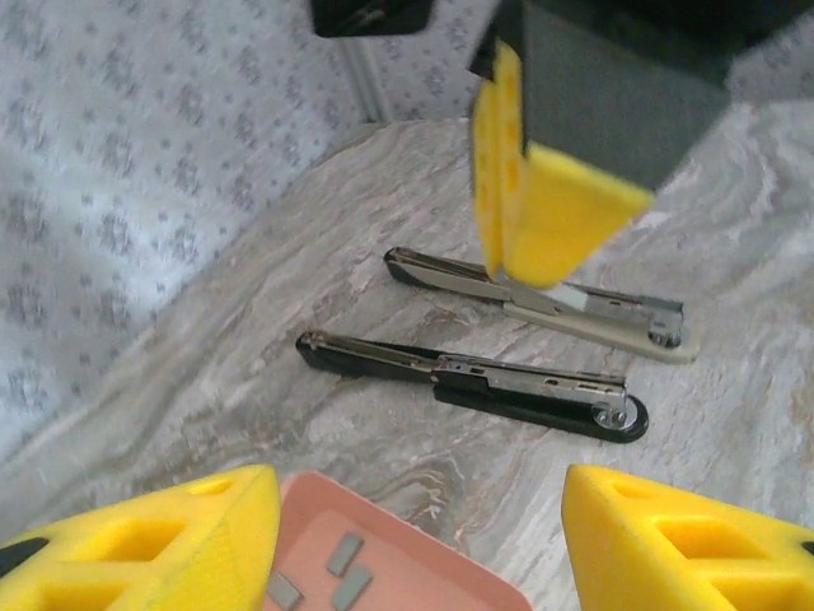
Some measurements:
Estimate the distance between the fingertips and the orange tray at 420,573. Measure in centimetres. Digits only. -> 24.4
